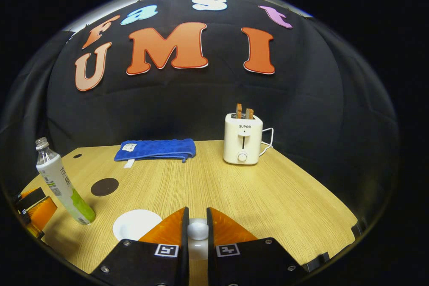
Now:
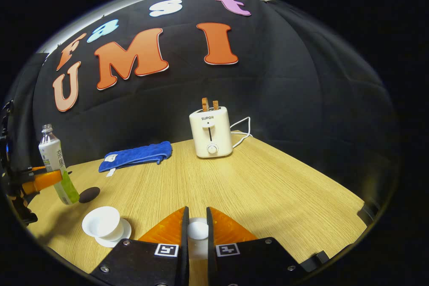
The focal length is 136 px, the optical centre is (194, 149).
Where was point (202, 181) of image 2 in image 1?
[233, 187]
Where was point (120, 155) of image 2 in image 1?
[140, 146]
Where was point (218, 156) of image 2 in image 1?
[245, 164]
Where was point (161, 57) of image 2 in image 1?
[201, 53]
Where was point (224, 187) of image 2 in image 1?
[254, 196]
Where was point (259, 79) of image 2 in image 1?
[289, 93]
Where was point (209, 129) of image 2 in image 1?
[244, 137]
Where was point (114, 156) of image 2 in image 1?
[133, 145]
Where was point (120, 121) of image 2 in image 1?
[144, 111]
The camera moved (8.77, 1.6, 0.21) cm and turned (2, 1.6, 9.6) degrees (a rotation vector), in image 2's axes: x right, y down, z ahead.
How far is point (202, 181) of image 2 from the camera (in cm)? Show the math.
Same point in image 1: (233, 187)
Lens distortion: too large to triangulate
Depth ≈ 32.3 cm
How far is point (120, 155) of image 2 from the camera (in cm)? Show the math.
Same point in image 1: (140, 146)
Lens distortion: too large to triangulate
Depth ≈ 57.1 cm
